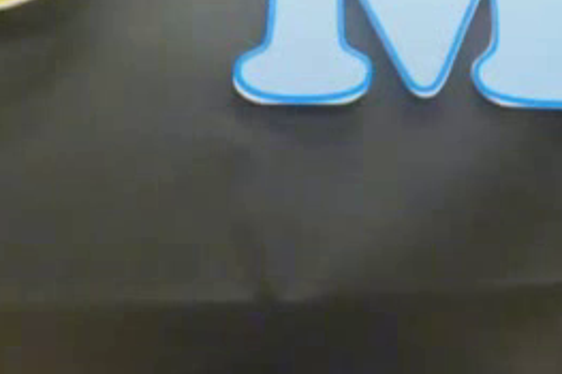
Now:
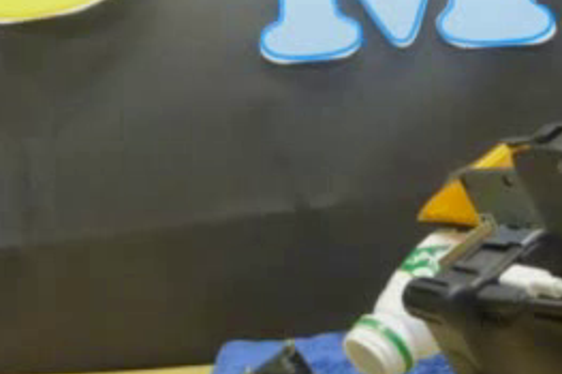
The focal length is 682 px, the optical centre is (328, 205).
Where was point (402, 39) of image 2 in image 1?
[424, 87]
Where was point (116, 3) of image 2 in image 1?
[60, 2]
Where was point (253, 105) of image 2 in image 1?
[218, 154]
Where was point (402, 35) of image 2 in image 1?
[425, 81]
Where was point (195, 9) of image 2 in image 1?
[162, 20]
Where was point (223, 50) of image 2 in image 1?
[189, 77]
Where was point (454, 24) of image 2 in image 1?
[493, 73]
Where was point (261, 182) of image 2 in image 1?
[213, 258]
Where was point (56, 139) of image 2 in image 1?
out of view
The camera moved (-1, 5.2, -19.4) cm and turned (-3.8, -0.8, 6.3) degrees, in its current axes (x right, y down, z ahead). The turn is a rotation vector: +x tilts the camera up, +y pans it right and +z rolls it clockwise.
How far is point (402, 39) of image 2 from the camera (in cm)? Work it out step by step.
Match in image 1: (424, 87)
Lens distortion: too large to triangulate
Depth ≈ 77.6 cm
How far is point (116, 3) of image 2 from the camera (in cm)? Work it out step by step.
Match in image 1: (60, 2)
Lens distortion: too large to triangulate
Depth ≈ 74.3 cm
